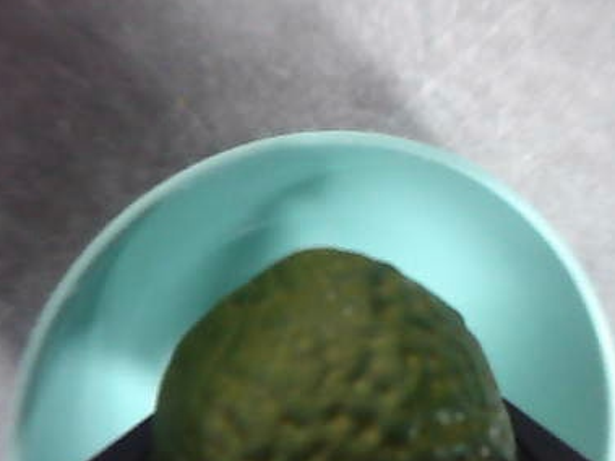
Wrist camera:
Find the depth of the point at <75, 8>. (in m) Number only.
0.185
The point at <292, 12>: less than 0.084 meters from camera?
nope
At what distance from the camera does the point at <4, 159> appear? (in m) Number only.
0.183
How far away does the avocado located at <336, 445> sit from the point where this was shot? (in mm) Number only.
81
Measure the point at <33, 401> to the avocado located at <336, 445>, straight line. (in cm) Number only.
8.2
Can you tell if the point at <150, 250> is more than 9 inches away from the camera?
nope
